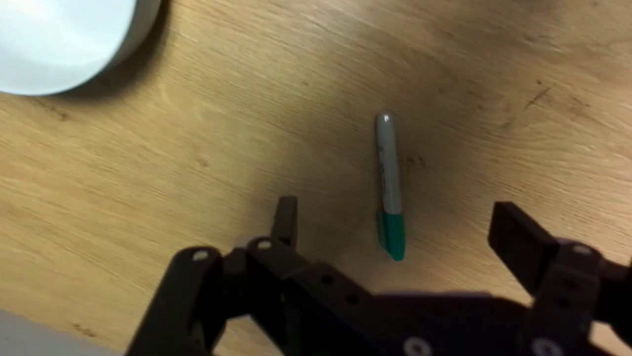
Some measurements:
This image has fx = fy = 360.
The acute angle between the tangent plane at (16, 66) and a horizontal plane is 78 degrees.
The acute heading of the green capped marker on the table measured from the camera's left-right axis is 84 degrees.
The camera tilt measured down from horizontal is 66 degrees.
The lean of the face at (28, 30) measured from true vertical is 64 degrees.
